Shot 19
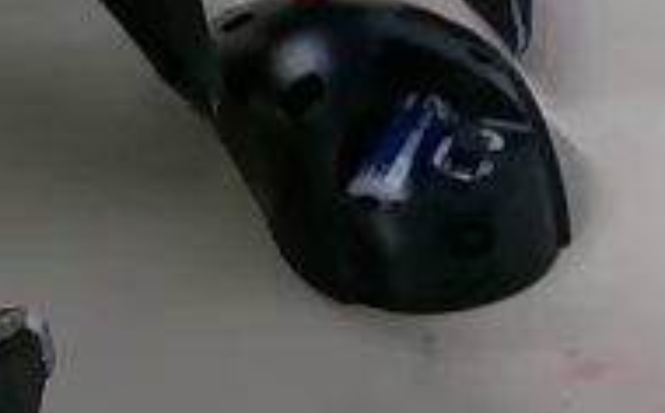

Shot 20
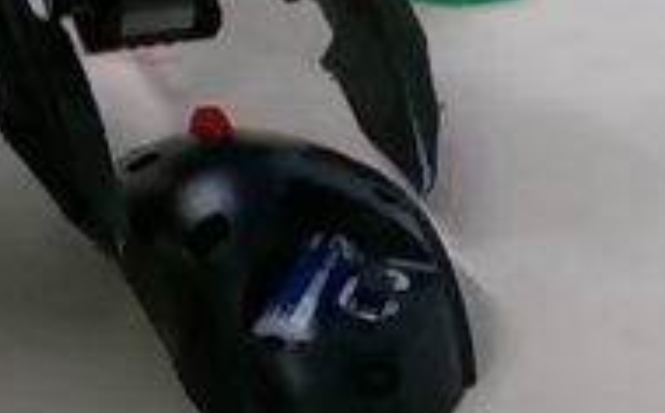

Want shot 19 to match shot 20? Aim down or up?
up
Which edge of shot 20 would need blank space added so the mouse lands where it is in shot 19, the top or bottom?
bottom
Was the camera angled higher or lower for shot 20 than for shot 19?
higher
